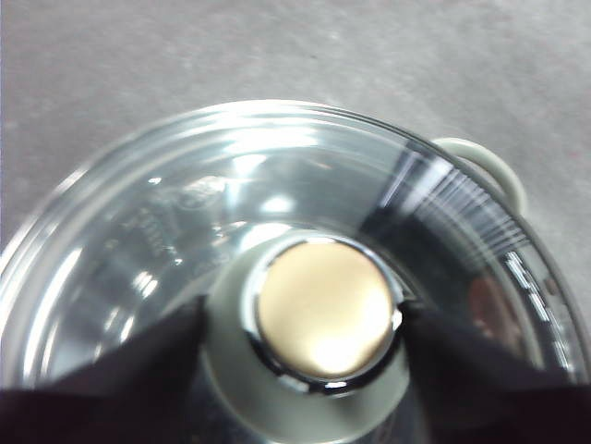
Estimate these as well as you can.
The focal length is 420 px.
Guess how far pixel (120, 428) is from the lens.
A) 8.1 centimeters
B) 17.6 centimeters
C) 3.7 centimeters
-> A
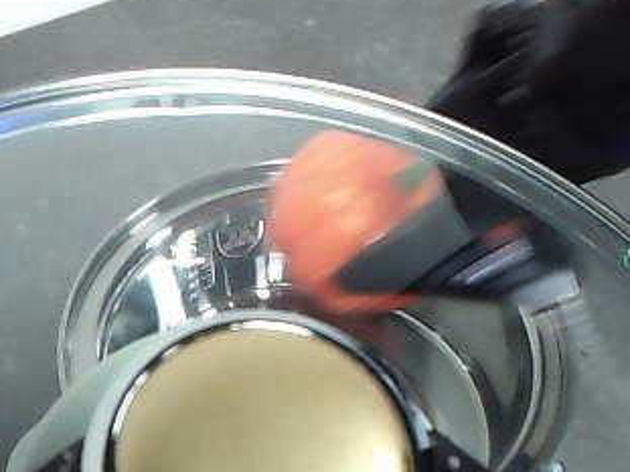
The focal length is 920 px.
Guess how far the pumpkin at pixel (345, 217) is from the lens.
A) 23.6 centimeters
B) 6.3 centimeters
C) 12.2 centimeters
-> A
